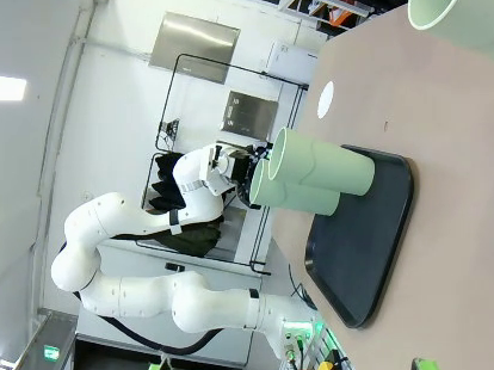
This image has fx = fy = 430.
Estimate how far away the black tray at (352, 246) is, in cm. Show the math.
Real size ≈ 26.5 cm
Edges: (332, 305), (383, 152)
Size in the image = sqrt((383 - 332)^2 + (305 - 152)^2) = 161 px
Depth = focal length * real size / size in the image = 430 * 26.5 / 161 = 70.8 cm
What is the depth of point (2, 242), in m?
3.143
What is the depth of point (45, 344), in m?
4.119
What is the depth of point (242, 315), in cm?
112.1
